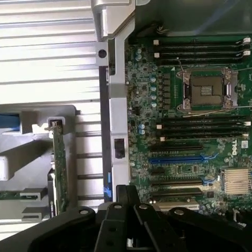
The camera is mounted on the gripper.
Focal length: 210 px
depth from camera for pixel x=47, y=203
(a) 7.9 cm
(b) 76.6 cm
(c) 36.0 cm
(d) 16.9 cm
c
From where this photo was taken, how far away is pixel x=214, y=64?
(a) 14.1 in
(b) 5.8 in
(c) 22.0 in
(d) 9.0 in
a
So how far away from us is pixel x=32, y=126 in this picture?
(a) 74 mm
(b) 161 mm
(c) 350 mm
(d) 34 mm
c
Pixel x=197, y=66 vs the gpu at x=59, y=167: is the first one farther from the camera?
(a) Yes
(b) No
a
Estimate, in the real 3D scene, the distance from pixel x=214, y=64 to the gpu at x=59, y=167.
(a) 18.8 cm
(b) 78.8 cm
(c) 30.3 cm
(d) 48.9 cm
c
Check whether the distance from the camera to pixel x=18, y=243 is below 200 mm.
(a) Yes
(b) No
a
